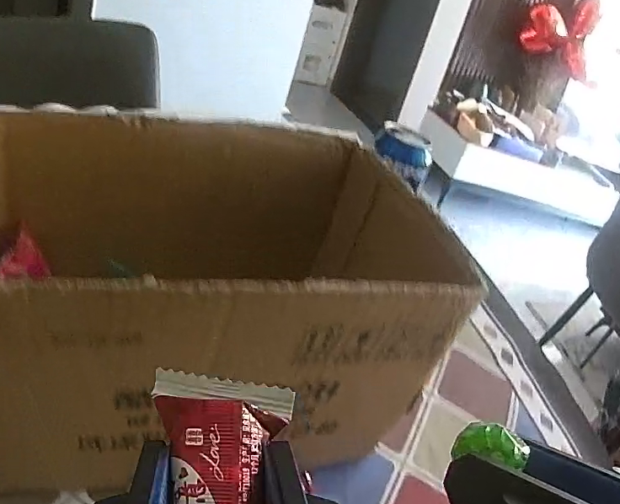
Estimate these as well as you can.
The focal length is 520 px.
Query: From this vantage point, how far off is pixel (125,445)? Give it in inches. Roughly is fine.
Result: Roughly 8 in.
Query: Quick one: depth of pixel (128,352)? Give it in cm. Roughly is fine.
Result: Roughly 18 cm from the viewpoint.
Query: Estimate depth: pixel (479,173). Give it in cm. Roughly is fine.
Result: It's 242 cm away.
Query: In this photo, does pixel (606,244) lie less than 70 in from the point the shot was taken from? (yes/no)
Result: Yes
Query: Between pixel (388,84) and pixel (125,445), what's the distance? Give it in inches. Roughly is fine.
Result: Approximately 128 in.
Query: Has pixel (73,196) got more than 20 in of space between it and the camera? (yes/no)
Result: No
